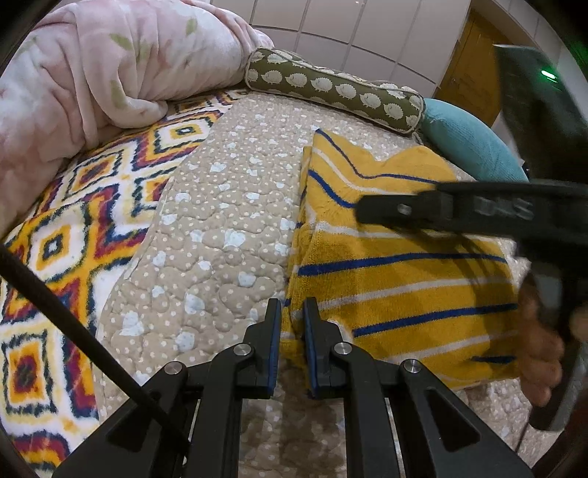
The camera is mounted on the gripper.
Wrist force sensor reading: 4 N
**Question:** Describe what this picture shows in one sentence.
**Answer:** A black gripper is at a yellow cloth with blue and white stripes on a beige patterned bed cover, with pillows and a bunched pale pink blanket around it.

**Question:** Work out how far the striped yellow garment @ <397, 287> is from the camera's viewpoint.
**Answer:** Depth: 11.6 centimeters.

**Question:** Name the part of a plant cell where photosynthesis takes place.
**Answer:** The chloroplast

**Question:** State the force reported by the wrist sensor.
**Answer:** 4 N

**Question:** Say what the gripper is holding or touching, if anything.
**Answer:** The gripper's jaws are pinching the edge of a yellow striped cloth.

